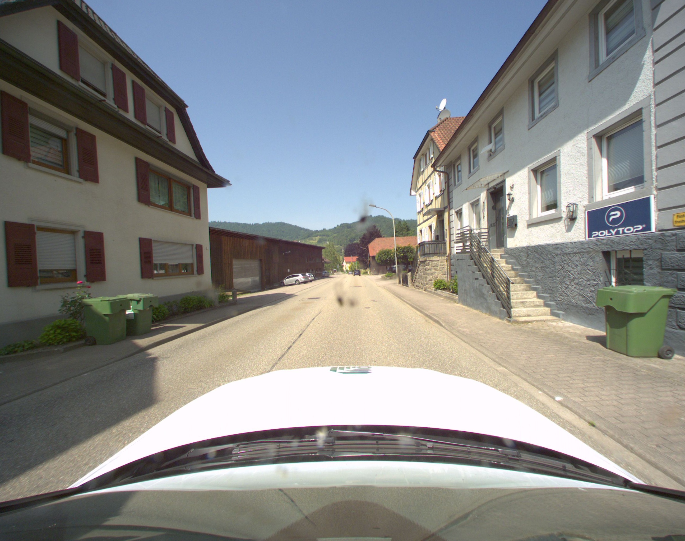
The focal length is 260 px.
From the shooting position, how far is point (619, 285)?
4163 mm

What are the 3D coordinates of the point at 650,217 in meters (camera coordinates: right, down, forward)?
(5.15, -0.87, 4.35)

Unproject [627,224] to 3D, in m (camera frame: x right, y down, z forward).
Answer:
(5.16, -0.80, 4.73)

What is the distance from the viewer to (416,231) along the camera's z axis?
2129 cm

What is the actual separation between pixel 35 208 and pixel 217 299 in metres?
6.17

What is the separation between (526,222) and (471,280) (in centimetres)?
229

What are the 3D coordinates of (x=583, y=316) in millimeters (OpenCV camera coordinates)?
(5276, 1044, 5713)

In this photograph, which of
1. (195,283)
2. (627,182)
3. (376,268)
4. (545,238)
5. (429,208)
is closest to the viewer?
(627,182)

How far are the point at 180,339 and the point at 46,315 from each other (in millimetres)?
3383

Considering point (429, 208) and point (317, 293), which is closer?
point (429, 208)

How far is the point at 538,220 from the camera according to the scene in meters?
7.03

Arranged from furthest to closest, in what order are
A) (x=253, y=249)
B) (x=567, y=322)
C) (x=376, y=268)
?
1. (x=376, y=268)
2. (x=253, y=249)
3. (x=567, y=322)

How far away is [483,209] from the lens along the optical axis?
10.2 metres

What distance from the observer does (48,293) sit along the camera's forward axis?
663cm

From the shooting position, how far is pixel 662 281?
418cm

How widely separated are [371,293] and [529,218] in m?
10.5

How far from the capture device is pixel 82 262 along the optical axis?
749 cm

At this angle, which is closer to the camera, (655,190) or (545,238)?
(655,190)

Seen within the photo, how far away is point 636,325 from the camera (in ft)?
12.8

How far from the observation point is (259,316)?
943 centimetres

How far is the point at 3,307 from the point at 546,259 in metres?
13.1

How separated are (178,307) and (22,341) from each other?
523cm

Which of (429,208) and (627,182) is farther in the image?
(429,208)
